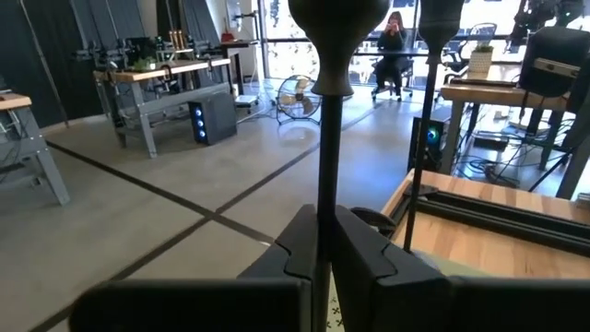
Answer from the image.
How far is the surface at (101, 207) from me, looking through this camera? Measure in meters. about 2.19 metres
Compute the depth of the surface at (362, 195) in camera coordinates. Measure in meters. about 2.09 metres
So how far away from us is the surface at (27, 275) in this picture? Measure in meters. about 1.61 metres
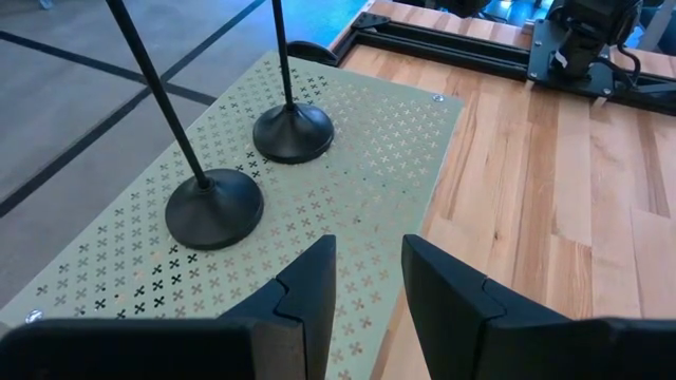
How far is the surface at (522, 315) from me, looking through this camera? Measure in meters. about 0.06 metres
Compute the depth of the surface at (236, 30) in camera coordinates. Measure in meters. about 2.21 metres
So how far away from us is the surface at (381, 181) in this picture? Measure in meters. about 0.27 metres
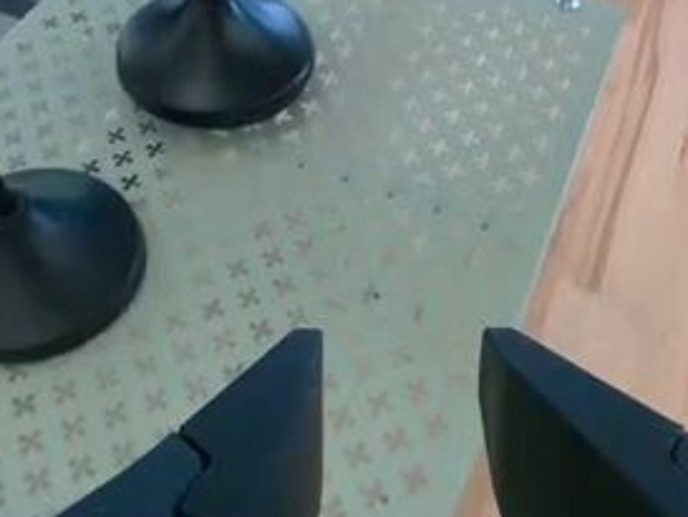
How far is the surface at (525, 268) from me, looking through this camera? Measure in meters. about 0.25 metres
Compute the depth of the surface at (575, 54) in camera coordinates. Measure in meters. about 0.31 metres
So how far away from us is the surface at (568, 21) in this picture? Measure in meters. about 0.32 metres
